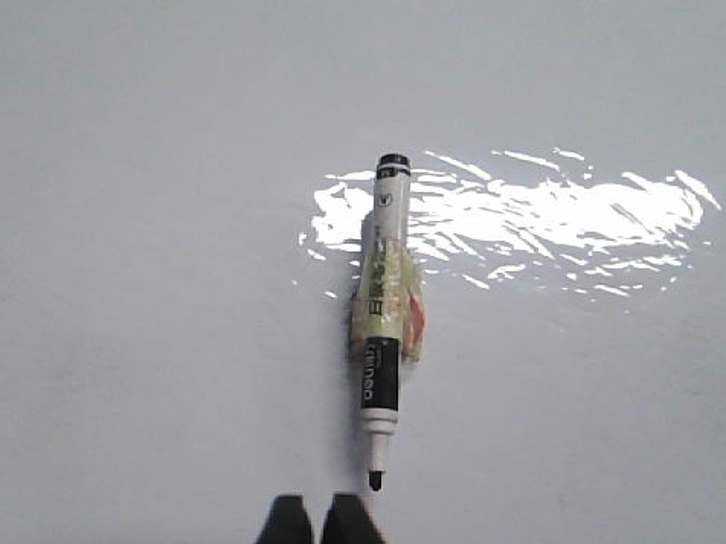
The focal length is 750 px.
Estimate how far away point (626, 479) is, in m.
0.30
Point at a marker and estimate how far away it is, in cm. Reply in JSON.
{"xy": [385, 300], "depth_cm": 29.2}
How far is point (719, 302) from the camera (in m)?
0.33
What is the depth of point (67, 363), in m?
0.30
